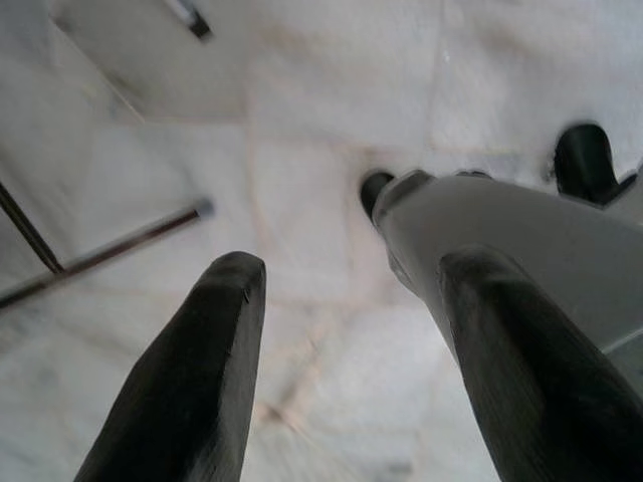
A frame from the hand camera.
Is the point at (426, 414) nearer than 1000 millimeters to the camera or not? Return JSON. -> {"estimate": true}
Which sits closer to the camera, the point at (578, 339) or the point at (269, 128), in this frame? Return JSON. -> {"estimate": "point at (578, 339)"}
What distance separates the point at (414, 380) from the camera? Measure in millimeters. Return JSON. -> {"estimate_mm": 693}
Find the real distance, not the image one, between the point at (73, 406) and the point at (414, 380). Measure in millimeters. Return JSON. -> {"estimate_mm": 698}
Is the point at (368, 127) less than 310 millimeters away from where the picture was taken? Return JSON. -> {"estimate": false}
